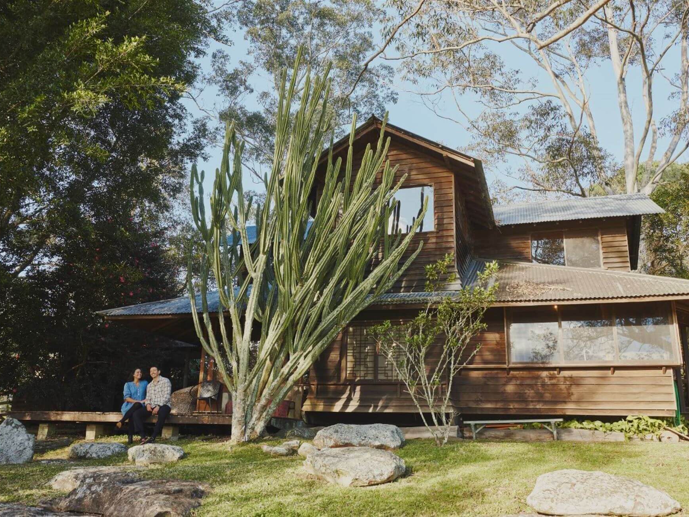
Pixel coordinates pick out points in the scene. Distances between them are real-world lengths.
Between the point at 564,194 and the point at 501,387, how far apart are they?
1526 cm

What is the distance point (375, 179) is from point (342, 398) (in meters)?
5.23

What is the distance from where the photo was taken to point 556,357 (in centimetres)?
1223

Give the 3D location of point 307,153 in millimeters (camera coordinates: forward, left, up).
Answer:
(10734, 671, 1935)

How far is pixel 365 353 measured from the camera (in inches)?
514

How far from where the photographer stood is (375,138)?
48.3 ft

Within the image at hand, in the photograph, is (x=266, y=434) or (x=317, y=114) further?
(x=317, y=114)

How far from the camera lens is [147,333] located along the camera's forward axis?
16.7m

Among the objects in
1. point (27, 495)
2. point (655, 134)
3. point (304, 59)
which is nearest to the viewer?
point (27, 495)

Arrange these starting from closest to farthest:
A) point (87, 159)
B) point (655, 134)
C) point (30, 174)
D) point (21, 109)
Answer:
point (21, 109) → point (30, 174) → point (87, 159) → point (655, 134)

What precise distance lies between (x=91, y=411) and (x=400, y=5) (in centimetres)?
1292

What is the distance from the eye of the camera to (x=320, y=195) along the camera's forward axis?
1480 centimetres

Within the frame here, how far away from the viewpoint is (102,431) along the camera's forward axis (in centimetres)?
1186

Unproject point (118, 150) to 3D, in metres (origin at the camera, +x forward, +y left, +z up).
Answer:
(17.02, 6.59, 3.15)

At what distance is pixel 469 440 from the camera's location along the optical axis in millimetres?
10424

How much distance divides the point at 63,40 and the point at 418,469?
915cm

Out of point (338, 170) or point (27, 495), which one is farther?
point (338, 170)

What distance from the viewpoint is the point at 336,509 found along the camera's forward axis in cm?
568

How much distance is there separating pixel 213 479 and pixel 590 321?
28.3 feet

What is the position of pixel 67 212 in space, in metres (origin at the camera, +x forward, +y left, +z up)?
(14.60, 6.92, 1.15)

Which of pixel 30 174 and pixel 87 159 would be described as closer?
pixel 30 174

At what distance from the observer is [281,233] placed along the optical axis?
395 inches

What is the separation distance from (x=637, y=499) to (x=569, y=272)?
29.1ft
